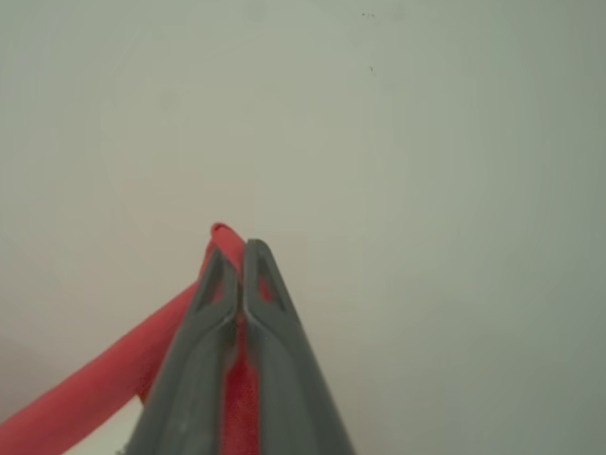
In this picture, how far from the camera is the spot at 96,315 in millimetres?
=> About 237 mm from the camera.
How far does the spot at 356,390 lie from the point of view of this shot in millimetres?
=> Around 242 mm.
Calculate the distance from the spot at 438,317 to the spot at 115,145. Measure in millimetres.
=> ~214 mm
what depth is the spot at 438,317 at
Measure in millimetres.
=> The spot at 438,317 sits about 234 mm away.
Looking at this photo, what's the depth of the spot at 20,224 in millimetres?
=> Approximately 229 mm.
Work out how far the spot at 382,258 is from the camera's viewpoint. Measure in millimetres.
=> It's 230 mm away.
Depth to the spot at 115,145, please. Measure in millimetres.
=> It's roughly 221 mm from the lens.
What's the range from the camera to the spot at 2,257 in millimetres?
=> It's 232 mm away.
